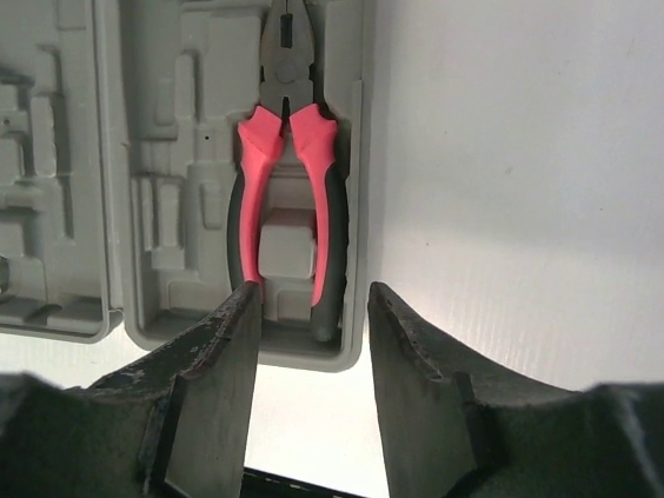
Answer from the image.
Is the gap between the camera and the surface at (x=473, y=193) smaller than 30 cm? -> Yes
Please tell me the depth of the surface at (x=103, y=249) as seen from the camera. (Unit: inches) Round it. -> About 9 in
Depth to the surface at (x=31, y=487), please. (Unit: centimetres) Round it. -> About 3 cm
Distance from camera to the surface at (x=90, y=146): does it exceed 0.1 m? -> Yes
